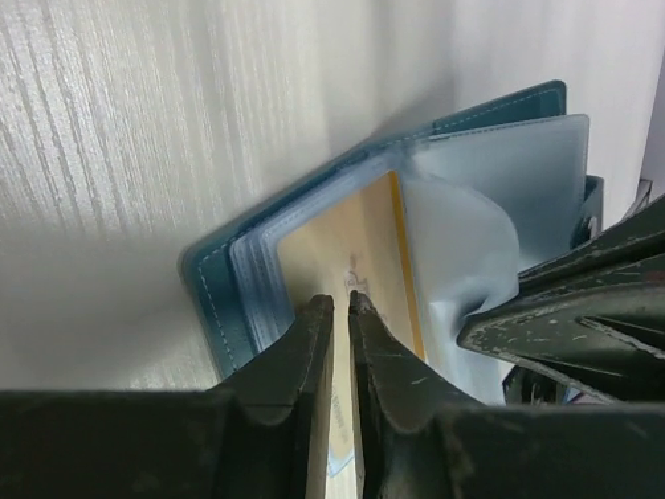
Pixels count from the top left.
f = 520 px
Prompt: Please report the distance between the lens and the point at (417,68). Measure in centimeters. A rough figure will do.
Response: 18

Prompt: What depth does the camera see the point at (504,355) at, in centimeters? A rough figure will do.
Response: 17

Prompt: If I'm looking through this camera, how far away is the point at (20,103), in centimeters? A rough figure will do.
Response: 9

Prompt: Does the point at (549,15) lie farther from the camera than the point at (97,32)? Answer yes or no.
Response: yes

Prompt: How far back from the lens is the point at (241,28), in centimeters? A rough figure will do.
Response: 12

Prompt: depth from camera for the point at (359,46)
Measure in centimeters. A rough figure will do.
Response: 16

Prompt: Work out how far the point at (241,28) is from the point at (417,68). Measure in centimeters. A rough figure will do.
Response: 8

